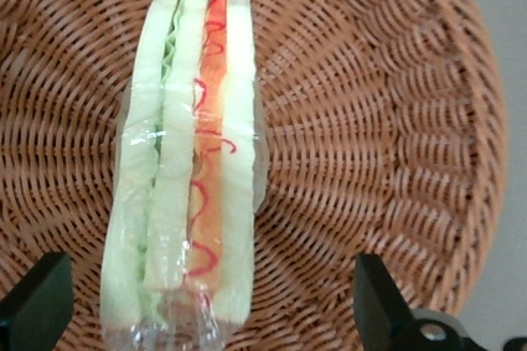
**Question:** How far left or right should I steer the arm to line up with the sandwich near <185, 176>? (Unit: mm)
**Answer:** Left by 11 mm

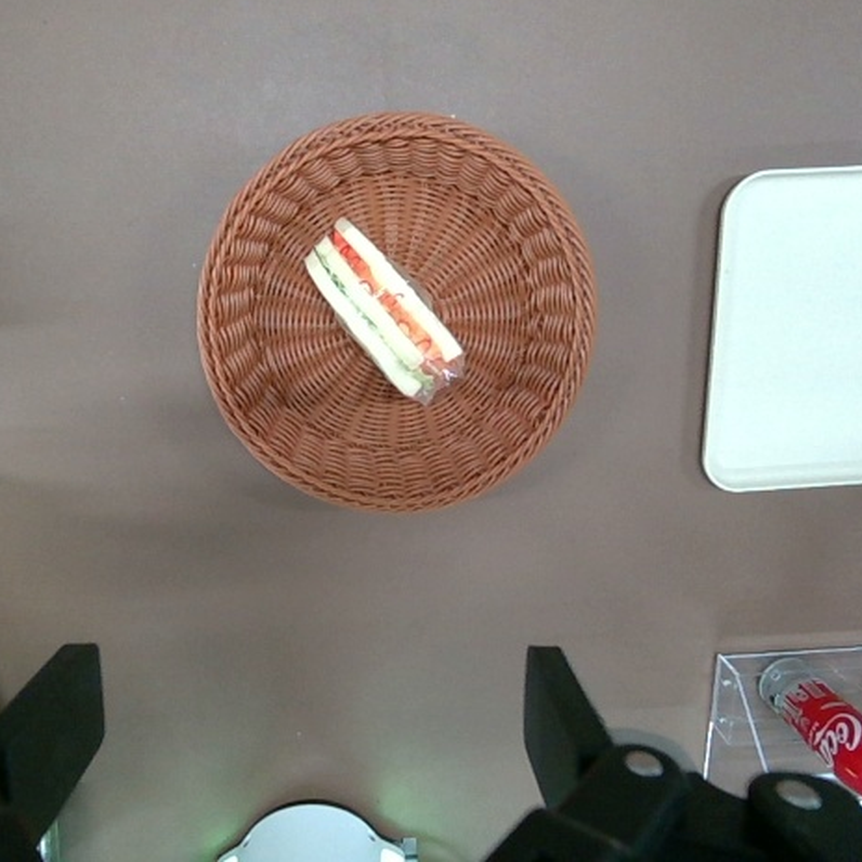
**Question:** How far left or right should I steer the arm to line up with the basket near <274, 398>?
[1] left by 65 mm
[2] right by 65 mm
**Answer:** 1

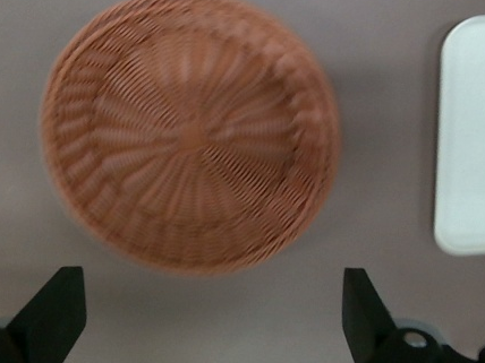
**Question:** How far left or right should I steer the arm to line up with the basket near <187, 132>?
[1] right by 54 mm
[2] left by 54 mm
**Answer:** 2

